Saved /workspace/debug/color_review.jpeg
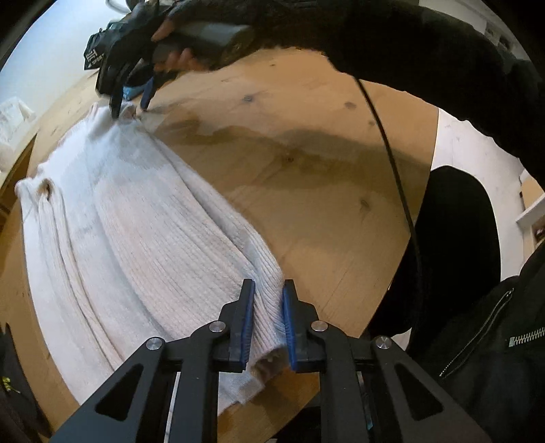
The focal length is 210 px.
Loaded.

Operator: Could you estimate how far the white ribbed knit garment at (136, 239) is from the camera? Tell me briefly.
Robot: Close to 12.9 centimetres.
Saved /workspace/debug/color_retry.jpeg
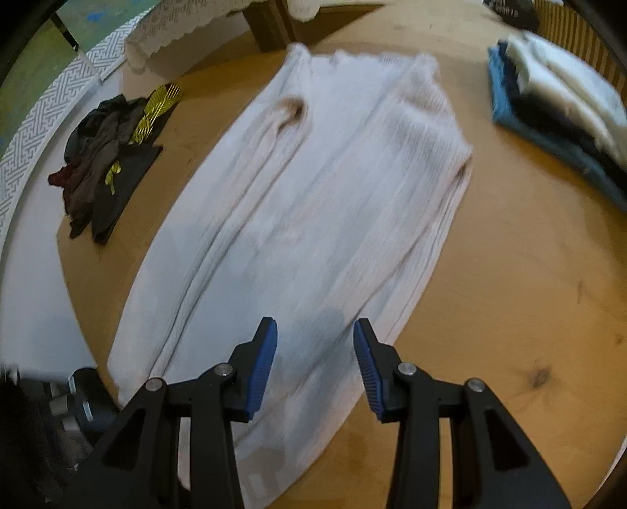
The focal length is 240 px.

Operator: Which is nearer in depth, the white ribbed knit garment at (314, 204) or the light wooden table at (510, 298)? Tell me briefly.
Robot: The light wooden table, it seems.
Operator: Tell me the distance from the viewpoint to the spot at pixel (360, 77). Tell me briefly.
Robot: 23.0 centimetres or so.
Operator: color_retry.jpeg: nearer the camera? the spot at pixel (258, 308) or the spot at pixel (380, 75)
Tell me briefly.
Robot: Should be the spot at pixel (258, 308).
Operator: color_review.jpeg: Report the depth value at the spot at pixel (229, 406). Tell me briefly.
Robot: It's 9.1 centimetres away.
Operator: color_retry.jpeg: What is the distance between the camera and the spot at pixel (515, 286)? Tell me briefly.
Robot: Around 11.3 centimetres.
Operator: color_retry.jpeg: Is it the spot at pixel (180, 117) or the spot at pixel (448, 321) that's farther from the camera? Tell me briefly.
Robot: The spot at pixel (180, 117) sits farther back.
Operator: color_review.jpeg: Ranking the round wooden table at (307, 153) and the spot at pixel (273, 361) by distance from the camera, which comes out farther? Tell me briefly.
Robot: The round wooden table at (307, 153), by depth.
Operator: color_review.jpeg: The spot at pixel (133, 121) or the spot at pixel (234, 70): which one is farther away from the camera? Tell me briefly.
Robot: The spot at pixel (234, 70) is deeper.
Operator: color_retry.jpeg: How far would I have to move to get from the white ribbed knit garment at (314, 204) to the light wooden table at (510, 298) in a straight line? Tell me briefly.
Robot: Close to 15.0 centimetres.
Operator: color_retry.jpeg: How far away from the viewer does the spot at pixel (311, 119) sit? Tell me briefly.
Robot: Depth: 21.0 centimetres.
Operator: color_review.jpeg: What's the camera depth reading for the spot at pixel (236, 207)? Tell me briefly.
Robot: Estimated at 15.9 centimetres.
